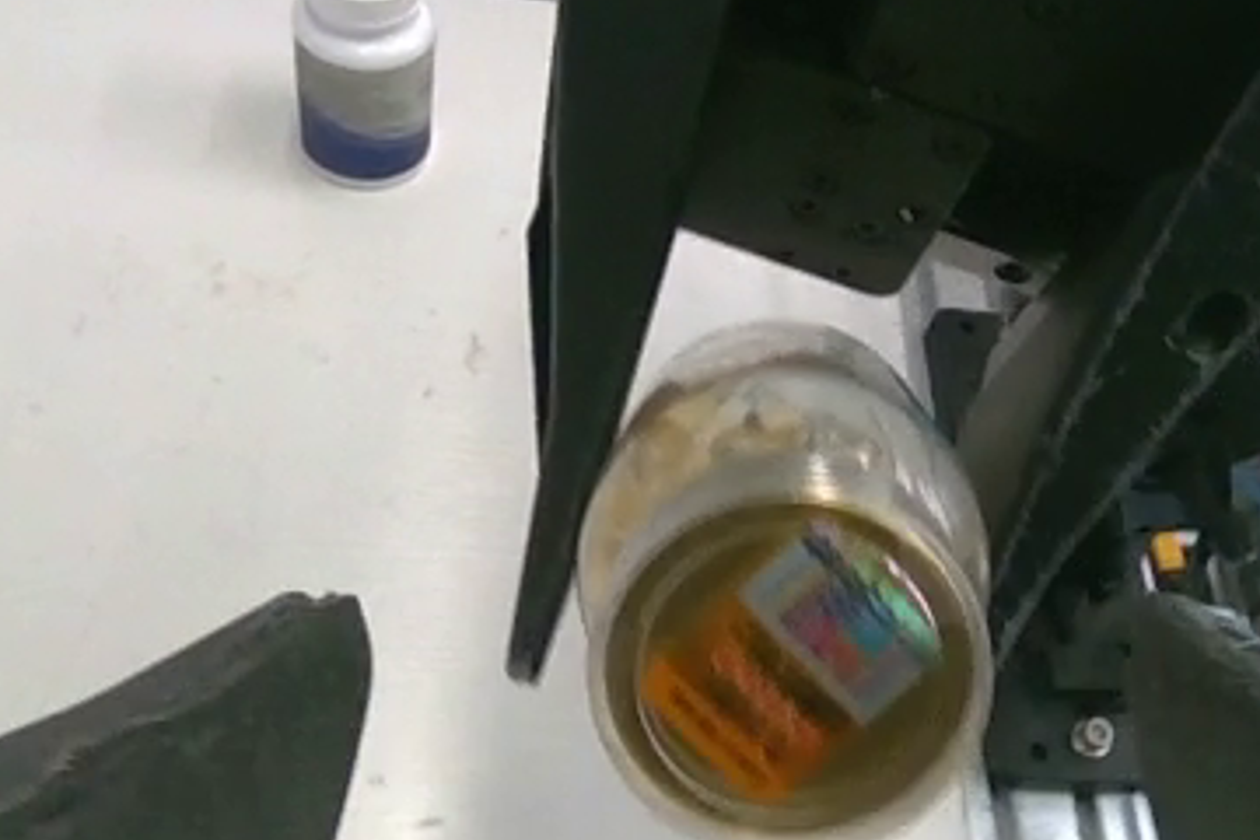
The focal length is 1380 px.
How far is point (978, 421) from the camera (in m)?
0.215
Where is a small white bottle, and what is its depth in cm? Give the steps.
Location: (362, 12)
Edges: (295, 57), (432, 57)
Size in the image = 432 - 295 = 137 px
Real size: about 4.7 cm
Distance from the camera = focal length * real size / size in the image = 1380 * 4.7 / 137 = 47.3 cm
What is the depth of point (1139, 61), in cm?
16.4
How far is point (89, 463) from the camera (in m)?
0.443
